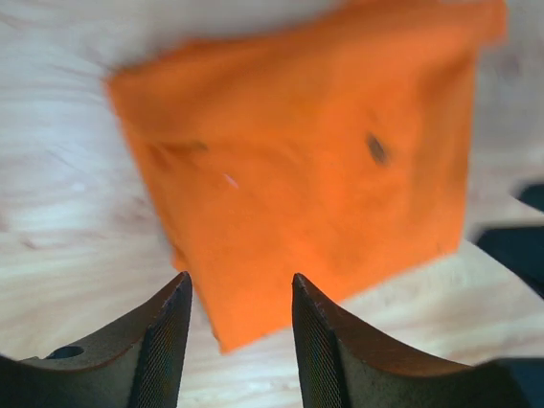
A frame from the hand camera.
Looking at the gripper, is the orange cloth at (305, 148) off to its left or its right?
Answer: right
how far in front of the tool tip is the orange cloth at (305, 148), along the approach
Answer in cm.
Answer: 11.2 centimetres
